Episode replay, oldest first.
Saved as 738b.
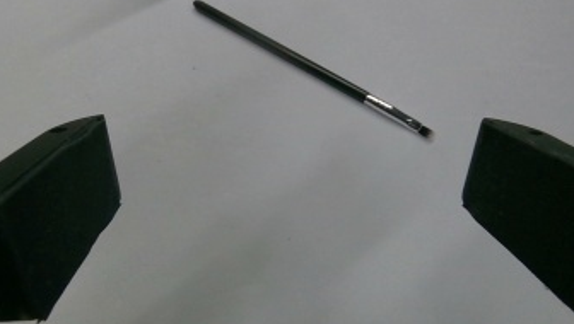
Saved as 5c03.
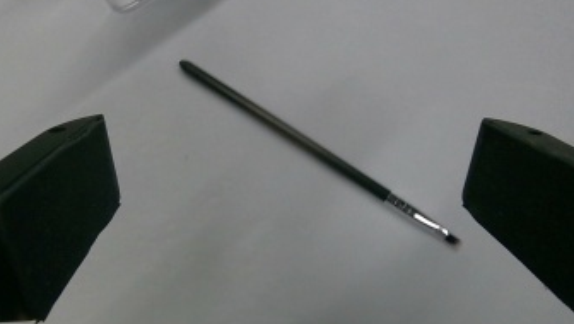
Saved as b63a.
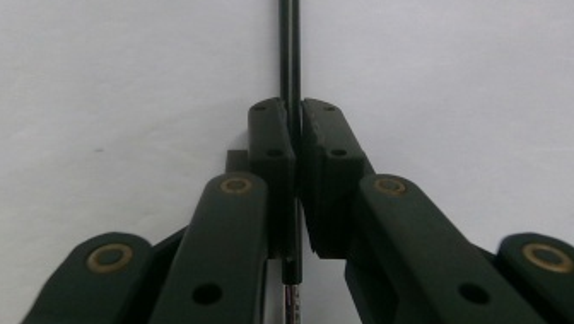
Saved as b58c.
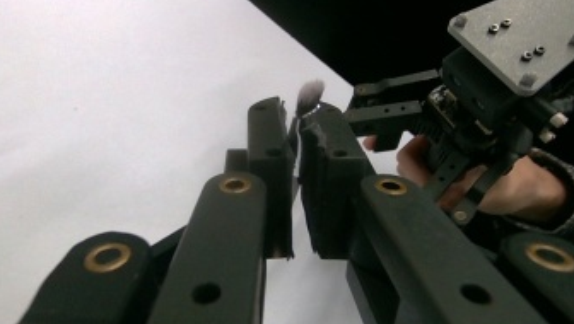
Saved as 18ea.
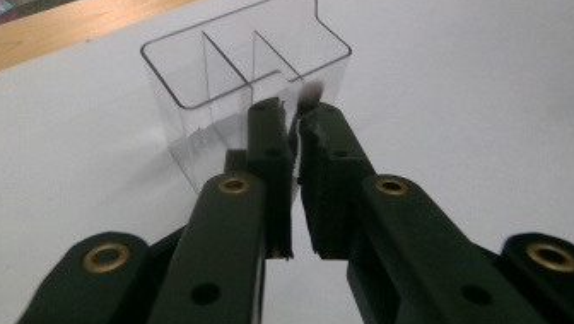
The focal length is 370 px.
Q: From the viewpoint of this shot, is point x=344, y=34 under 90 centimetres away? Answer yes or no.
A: yes
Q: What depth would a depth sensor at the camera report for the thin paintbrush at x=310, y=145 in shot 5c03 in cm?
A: 17.2 centimetres
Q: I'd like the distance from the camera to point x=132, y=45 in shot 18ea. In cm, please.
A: 36.3 centimetres
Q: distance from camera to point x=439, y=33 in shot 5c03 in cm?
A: 18.9 centimetres
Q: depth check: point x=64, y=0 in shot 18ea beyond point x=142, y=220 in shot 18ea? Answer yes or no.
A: yes
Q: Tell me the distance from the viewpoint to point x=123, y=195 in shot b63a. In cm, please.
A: 10.1 centimetres
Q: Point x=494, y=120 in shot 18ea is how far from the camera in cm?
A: 35.8 centimetres
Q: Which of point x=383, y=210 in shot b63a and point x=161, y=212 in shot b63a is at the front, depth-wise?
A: point x=383, y=210 in shot b63a
